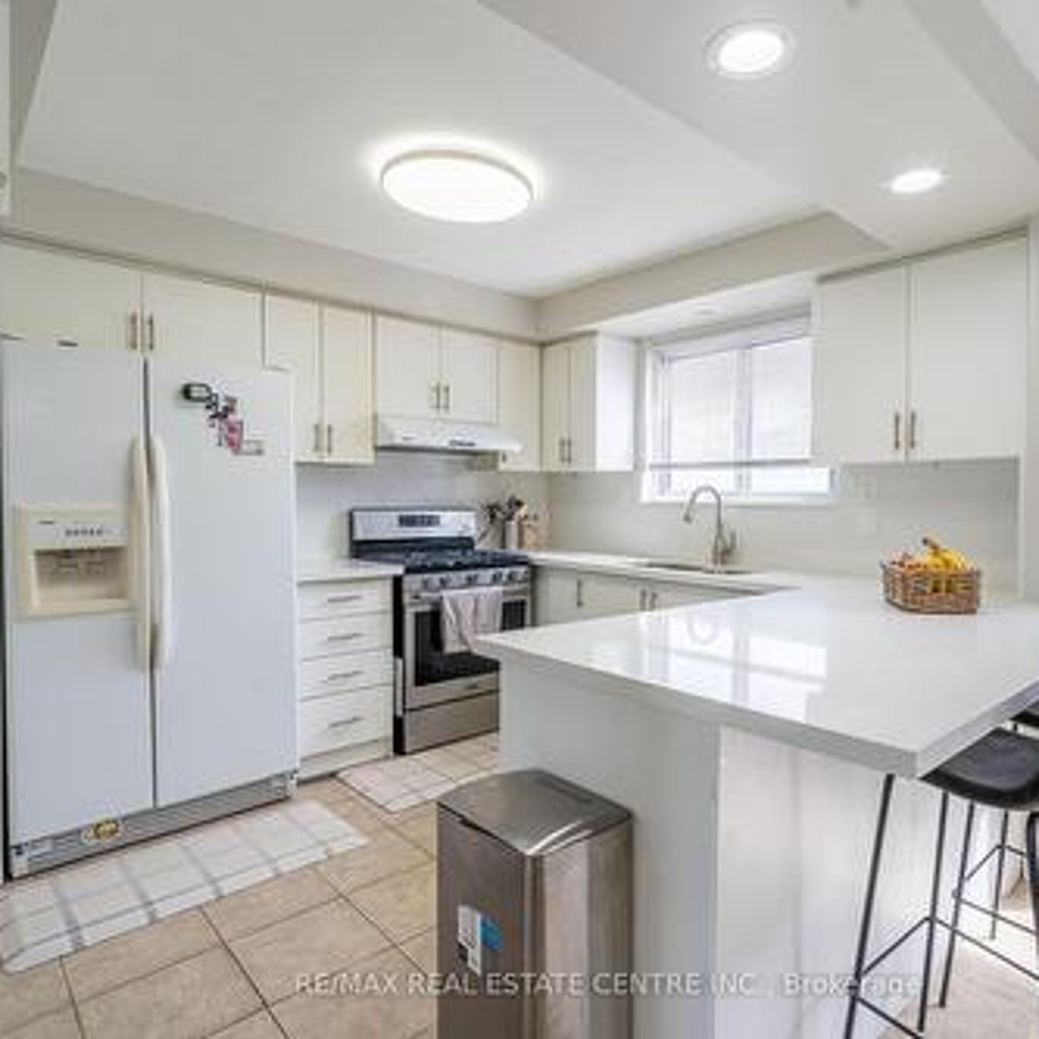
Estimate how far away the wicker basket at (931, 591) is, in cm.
211.9
